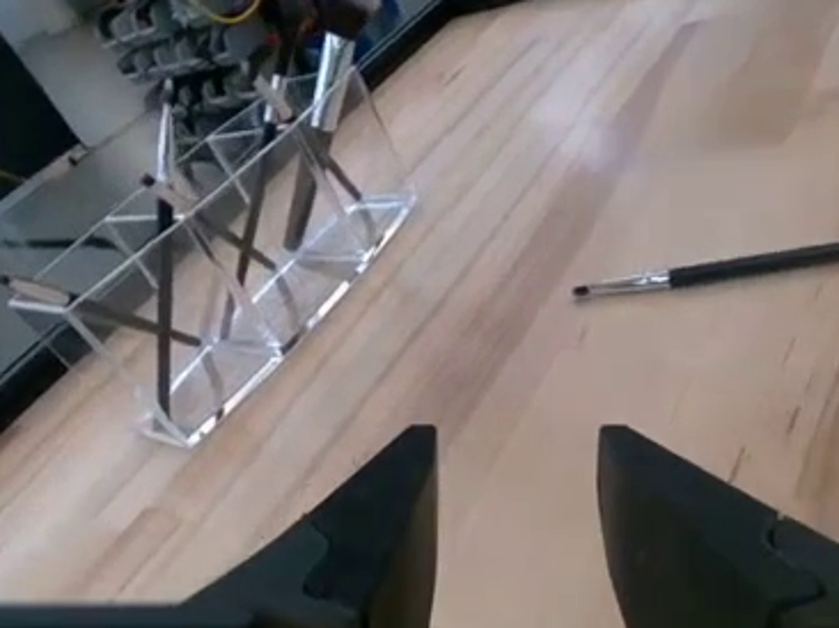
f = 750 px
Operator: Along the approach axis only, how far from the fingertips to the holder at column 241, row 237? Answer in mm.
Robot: 233 mm.
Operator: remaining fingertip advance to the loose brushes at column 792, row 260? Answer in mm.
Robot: 147 mm.
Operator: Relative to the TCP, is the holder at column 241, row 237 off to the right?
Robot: No.
